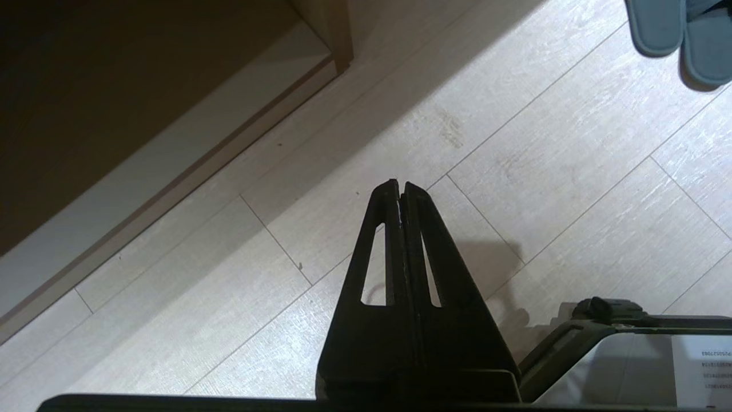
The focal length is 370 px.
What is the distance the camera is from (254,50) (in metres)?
0.571

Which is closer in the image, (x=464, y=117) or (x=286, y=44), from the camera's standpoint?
(x=286, y=44)

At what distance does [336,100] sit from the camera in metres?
0.642

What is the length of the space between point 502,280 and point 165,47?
25.51 inches

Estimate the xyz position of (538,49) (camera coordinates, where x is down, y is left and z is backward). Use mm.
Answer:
(-278, -299, -646)

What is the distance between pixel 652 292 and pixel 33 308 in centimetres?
98.3

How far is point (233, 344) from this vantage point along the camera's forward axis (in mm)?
596

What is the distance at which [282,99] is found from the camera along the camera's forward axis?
577mm

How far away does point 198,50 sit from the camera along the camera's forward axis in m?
0.571

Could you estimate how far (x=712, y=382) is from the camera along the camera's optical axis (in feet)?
1.127

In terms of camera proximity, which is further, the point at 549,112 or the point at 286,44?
the point at 549,112

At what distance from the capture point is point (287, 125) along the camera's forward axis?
0.639 m

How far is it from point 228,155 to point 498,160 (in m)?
0.448

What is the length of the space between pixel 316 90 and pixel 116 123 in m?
0.312

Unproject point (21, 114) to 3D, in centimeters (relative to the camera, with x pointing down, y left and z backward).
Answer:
(-14.4, 53.0, -56.2)

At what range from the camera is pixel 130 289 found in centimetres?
60.9

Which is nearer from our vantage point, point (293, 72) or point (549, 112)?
point (293, 72)

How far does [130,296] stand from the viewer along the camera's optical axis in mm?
608

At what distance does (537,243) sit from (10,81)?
2.848 ft

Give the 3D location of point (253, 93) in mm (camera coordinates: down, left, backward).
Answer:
(-176, 174, -565)

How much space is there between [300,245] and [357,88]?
28.5cm
